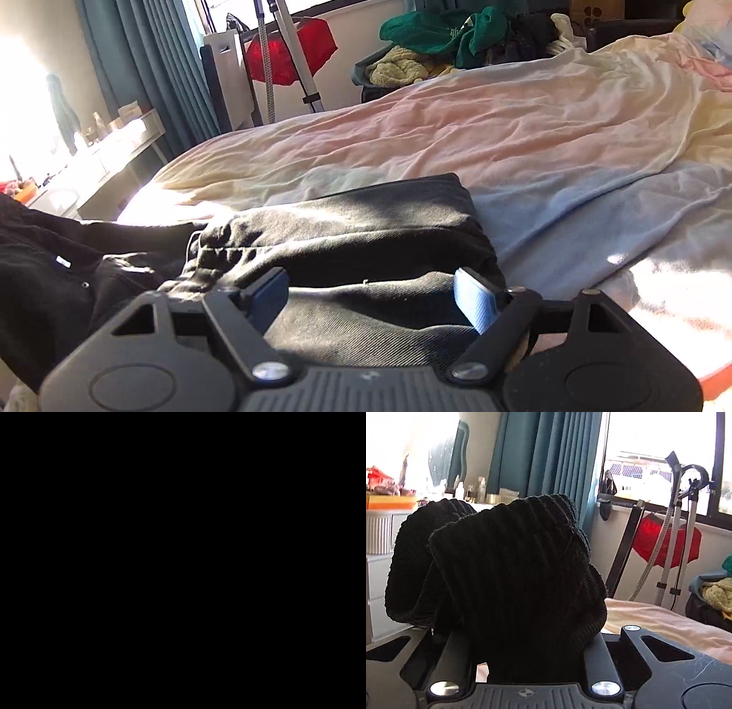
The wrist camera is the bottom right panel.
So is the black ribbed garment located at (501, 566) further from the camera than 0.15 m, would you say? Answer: no
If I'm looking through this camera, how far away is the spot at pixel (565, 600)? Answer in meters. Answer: approx. 0.085 m
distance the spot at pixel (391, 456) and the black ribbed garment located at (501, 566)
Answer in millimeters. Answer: approx. 1452 mm
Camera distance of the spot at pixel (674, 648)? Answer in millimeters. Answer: approx. 81 mm
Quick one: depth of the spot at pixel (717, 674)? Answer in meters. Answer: approx. 0.063 m
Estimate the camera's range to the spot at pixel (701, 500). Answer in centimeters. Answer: approx. 168.8 cm
